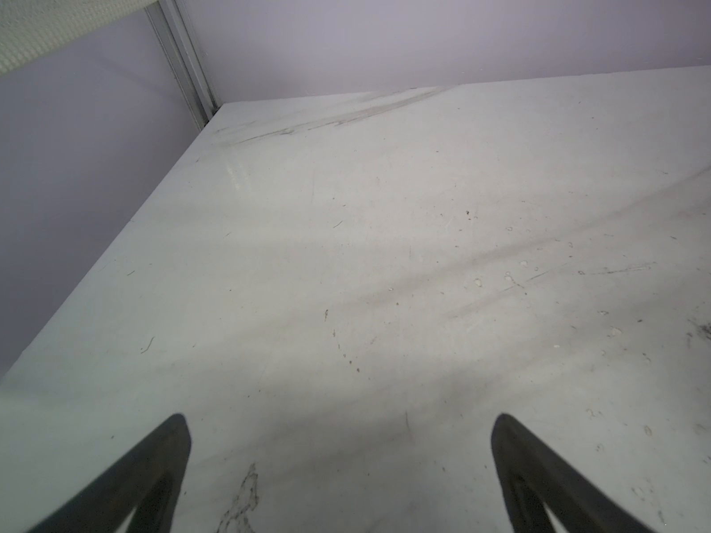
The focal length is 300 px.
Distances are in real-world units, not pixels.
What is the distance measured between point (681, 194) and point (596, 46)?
0.756 feet

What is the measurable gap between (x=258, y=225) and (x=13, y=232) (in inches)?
6.87

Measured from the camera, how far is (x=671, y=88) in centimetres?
30.8

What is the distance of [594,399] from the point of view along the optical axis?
14.6cm

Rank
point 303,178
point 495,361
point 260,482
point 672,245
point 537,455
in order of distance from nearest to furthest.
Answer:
point 537,455 → point 260,482 → point 495,361 → point 672,245 → point 303,178

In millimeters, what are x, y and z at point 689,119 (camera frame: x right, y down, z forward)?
(291, -120, 273)

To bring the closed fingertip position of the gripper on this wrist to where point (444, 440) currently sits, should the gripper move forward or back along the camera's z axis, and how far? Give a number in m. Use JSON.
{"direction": "forward", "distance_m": 0.046}

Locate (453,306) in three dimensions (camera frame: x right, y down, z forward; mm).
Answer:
(58, 22, 183)

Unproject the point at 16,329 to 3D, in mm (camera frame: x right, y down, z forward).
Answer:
(-247, 43, 207)

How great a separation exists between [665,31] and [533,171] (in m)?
0.263

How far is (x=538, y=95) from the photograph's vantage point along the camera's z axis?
330 millimetres

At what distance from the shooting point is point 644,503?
0.122 meters

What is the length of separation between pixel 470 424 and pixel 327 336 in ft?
0.278

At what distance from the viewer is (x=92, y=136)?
10.49 inches

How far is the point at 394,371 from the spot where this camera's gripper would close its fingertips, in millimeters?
73

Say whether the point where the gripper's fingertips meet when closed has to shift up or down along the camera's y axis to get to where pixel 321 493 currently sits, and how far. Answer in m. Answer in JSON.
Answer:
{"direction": "down", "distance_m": 0.044}

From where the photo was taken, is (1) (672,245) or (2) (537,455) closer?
(2) (537,455)

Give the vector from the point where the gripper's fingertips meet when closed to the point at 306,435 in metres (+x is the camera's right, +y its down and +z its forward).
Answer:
(-0.020, 0.028, 0.053)

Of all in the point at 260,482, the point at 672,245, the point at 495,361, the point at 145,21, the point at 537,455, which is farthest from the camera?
the point at 145,21

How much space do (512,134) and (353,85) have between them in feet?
0.730

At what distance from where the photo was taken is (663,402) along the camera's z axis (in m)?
0.143

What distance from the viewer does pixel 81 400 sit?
169mm

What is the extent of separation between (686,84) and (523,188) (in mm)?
236

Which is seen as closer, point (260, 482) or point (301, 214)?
point (260, 482)

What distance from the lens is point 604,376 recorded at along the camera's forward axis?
5.96 inches

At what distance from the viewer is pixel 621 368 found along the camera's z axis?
0.501ft

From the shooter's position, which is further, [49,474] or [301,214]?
[301,214]
